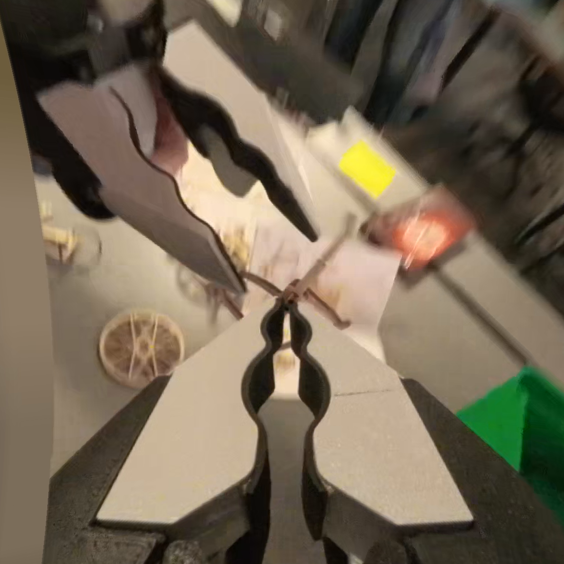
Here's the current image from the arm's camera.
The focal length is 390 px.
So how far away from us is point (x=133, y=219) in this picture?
0.152 meters
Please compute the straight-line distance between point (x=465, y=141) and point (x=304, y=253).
2.990 meters
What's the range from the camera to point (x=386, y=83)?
1.808 meters
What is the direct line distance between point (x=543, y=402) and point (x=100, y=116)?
0.425 meters
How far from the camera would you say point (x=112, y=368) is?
0.302 meters
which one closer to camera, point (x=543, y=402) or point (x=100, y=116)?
point (x=100, y=116)
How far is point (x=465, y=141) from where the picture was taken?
2.940 meters
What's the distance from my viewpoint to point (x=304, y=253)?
0.400 meters
